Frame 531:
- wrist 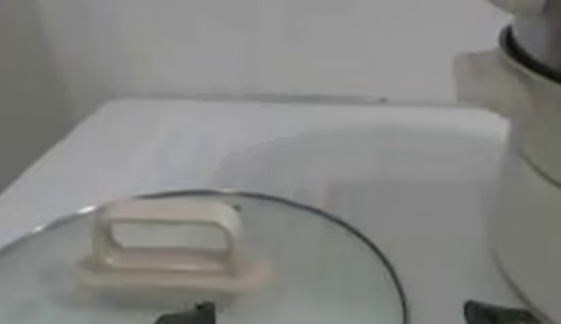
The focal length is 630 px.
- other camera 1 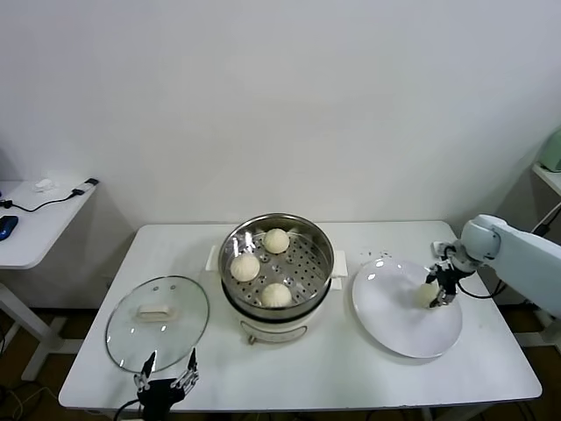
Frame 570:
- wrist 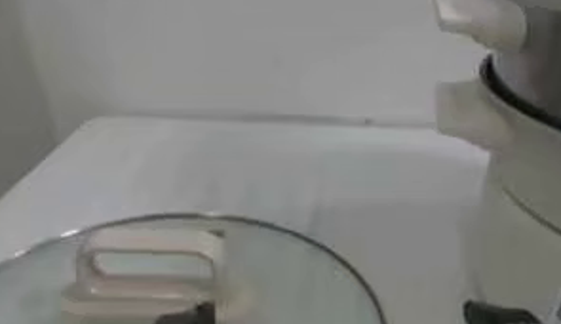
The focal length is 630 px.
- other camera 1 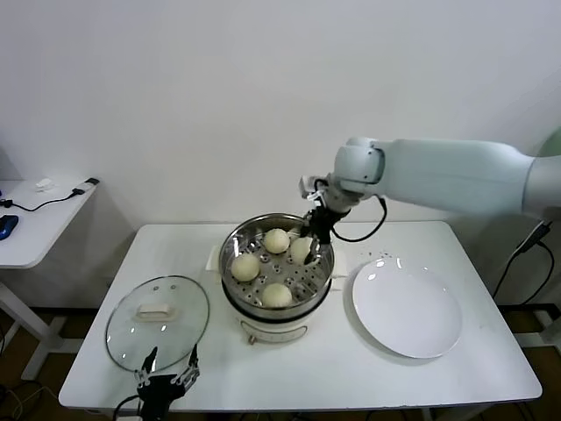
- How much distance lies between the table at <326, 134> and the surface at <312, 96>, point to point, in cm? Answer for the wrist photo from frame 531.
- 9.6 cm
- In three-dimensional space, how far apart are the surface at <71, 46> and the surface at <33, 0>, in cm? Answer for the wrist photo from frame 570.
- 6.2 cm
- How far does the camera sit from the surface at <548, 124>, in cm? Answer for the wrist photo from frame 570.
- 30.6 cm
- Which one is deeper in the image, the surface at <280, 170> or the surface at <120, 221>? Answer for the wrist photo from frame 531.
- the surface at <280, 170>
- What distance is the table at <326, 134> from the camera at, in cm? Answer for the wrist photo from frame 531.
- 64.2 cm
